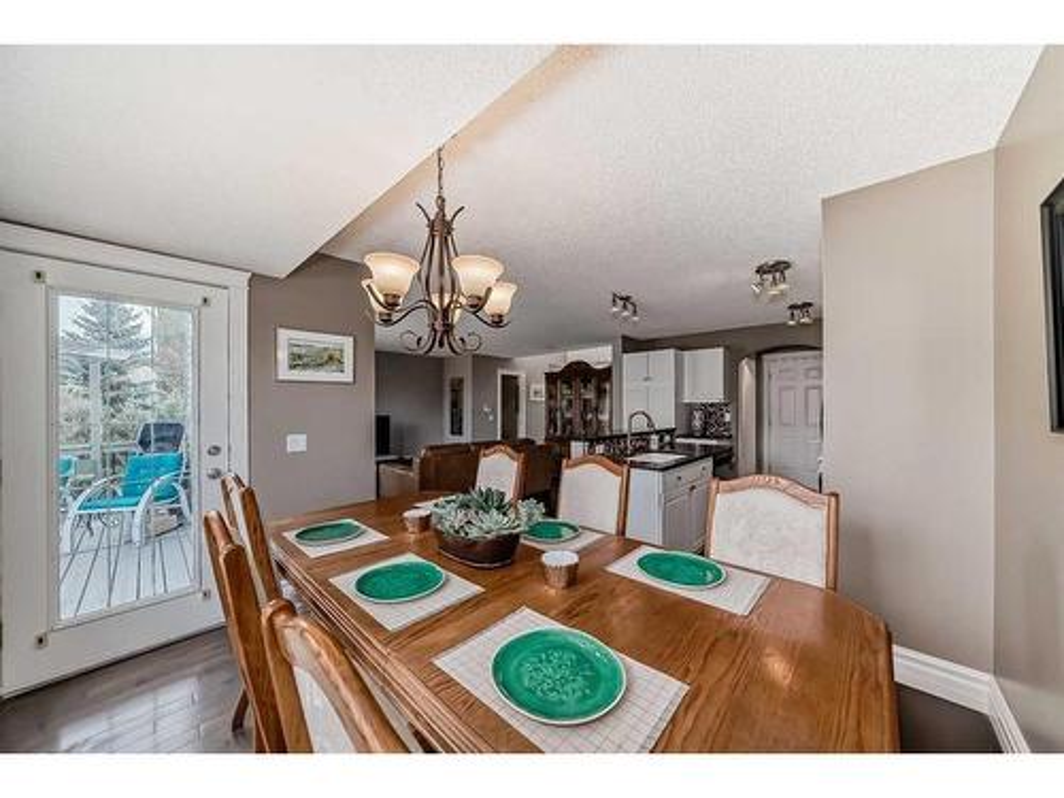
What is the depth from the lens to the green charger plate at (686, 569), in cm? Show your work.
Opposite edges: (636, 564), (725, 575)
Actual size parallel to the image plane ≈ 27.4 cm
Size in pixels = √((725 − 636)² + (575 − 564)²) = 90 px
Focal length ≈ 410 px
Distance from the camera = focal length × actual size / size in pixels = 410 × 27.4 / 90 = 124.8 cm
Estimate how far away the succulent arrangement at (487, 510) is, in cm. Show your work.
Opposite edges: (430, 517), (543, 507)
Actual size parallel to the image plane ≈ 36.8 cm
Size in pixels = √((543 − 430)² + (517 − 507)²) = 113 px
Distance from the camera = focal length × actual size / size in pixels = 410 × 36.8 / 113 = 133.5 cm
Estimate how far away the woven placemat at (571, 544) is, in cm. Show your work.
Opposite edges: (521, 543), (604, 535)
Actual size parallel to the image plane ≈ 31.0 cm
Size in pixels = √((604 − 521)² + (543 − 535)²) = 83 px
Distance from the camera = focal length × actual size / size in pixels = 410 × 31.0 / 83 = 153.1 cm
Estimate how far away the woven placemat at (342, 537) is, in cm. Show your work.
Opposite edges: (283, 534), (388, 537)
Actual size parallel to the image plane ≈ 38.9 cm
Size in pixels = √((388 − 283)² + (537 − 534)²) = 105 px
Distance from the camera = focal length × actual size / size in pixels = 410 × 38.9 / 105 = 151.9 cm
